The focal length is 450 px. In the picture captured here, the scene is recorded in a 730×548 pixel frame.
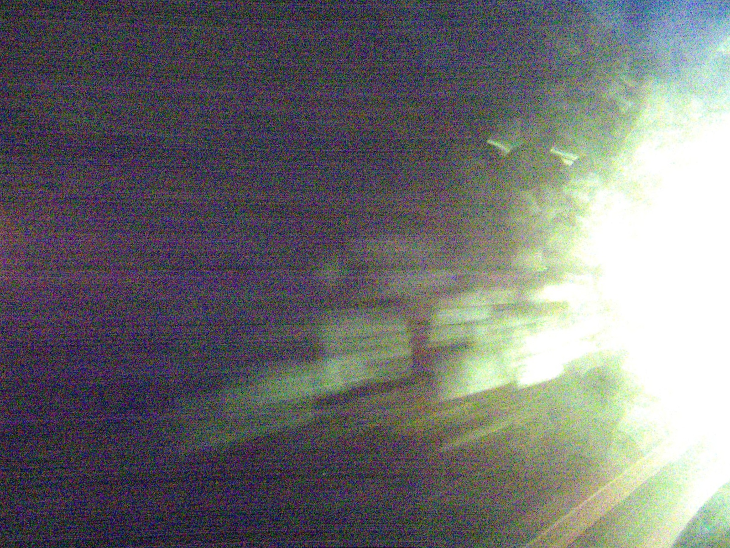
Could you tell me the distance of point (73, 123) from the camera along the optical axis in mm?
2768

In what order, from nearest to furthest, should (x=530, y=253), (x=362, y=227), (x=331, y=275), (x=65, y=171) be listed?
(x=65, y=171)
(x=331, y=275)
(x=362, y=227)
(x=530, y=253)

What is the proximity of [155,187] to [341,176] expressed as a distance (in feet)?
5.11

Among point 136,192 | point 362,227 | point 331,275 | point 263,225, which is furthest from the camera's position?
point 362,227

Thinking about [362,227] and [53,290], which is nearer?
[53,290]

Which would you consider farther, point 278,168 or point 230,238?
point 278,168

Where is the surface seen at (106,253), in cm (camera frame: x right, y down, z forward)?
(-154, -12, 270)

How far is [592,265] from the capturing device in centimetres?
697

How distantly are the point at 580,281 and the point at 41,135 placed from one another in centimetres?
657

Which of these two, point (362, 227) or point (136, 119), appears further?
point (362, 227)

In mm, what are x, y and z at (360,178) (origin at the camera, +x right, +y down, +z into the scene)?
(-43, -850, 4174)

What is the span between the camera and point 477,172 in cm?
556

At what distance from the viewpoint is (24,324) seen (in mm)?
2757

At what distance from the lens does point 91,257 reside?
2.66 m

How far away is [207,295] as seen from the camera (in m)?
2.98

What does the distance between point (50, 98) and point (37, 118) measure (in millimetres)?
201

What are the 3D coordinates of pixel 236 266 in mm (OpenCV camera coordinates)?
(-906, -55, 3202)

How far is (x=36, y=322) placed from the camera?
109 inches

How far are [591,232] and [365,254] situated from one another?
4.95m

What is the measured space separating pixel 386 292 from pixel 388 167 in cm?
127

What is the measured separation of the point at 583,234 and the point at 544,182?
3.55ft

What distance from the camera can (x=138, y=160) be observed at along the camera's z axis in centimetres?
301

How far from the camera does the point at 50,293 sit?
263cm
